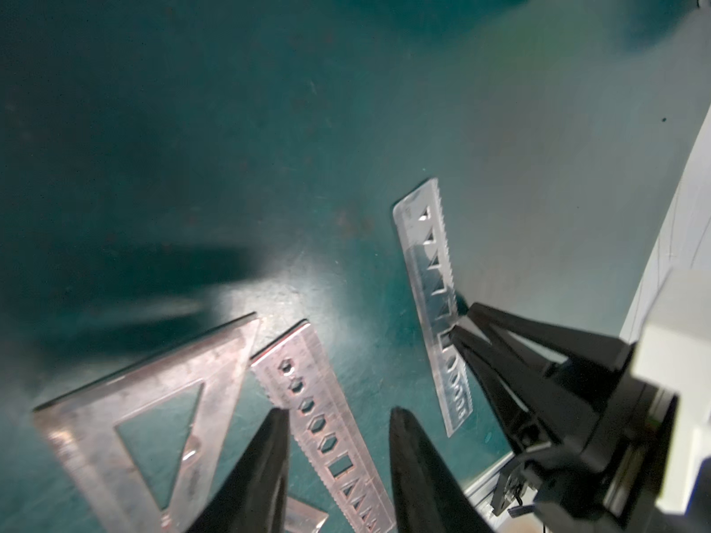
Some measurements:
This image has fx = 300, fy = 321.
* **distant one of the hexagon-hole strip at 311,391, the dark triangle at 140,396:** the hexagon-hole strip
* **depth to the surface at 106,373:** 9.2 cm
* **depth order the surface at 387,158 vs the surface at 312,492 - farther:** the surface at 312,492
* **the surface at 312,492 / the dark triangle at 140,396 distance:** 11.8 cm
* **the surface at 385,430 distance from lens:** 19.8 cm
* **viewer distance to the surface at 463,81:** 14.7 cm
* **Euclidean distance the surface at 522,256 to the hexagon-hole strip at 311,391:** 19.0 cm
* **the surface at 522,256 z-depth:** 24.1 cm
